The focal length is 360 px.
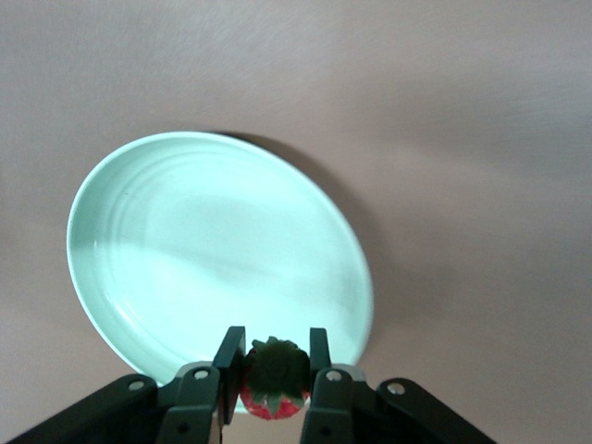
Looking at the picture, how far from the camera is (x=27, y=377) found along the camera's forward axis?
0.342 meters

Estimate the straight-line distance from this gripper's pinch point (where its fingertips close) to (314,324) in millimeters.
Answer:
74

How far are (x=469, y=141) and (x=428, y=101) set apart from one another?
1.17 inches

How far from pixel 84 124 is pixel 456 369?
29.2 centimetres

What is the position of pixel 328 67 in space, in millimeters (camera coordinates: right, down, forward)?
(15, -82, 185)

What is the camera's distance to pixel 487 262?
0.208 meters

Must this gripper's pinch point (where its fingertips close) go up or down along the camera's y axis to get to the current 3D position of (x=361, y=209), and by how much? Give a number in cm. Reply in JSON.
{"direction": "up", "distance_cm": 7.2}

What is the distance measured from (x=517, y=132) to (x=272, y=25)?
13.6 cm

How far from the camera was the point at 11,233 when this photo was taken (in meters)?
0.274

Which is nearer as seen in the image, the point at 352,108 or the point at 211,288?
the point at 352,108

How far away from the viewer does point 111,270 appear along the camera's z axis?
9.90 inches

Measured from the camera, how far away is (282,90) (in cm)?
19.4

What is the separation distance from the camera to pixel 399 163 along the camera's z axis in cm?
19.6

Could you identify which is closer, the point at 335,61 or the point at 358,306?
the point at 335,61

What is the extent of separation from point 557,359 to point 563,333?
0.79 inches

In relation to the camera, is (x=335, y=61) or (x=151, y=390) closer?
(x=151, y=390)

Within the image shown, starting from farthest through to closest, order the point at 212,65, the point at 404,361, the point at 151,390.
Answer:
the point at 404,361 → the point at 212,65 → the point at 151,390

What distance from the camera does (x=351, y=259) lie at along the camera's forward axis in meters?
0.204

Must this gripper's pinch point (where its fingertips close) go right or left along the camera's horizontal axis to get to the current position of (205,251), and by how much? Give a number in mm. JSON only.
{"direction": "left", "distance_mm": 52}

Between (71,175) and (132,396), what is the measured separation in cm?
19.4

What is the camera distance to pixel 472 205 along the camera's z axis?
7.77 inches

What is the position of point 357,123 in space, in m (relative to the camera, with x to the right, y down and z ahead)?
(0.032, -0.055, 0.193)

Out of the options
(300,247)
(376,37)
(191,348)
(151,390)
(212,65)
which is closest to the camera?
(151,390)

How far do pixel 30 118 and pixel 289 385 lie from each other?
23.6 cm

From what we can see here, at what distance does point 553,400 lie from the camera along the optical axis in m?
0.234

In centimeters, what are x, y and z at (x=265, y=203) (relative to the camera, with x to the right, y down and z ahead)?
(-2.0, -1.4, 21.4)

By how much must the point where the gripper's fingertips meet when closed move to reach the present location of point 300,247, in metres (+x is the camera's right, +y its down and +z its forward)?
(0.011, -0.049, 0.056)
